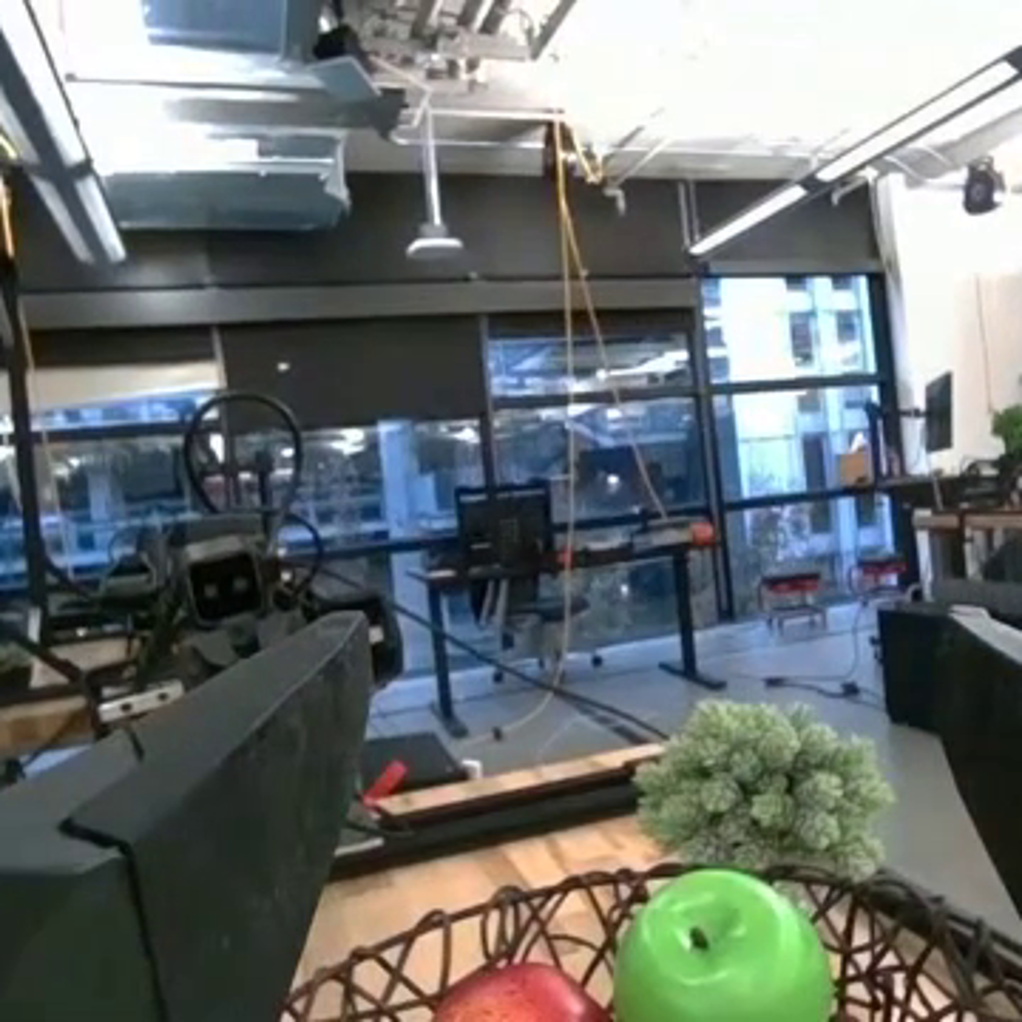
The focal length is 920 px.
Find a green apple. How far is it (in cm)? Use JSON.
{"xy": [719, 955], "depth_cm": 32.4}
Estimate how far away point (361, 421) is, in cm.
368.3
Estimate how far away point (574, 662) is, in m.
4.067
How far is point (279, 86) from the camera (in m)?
2.876
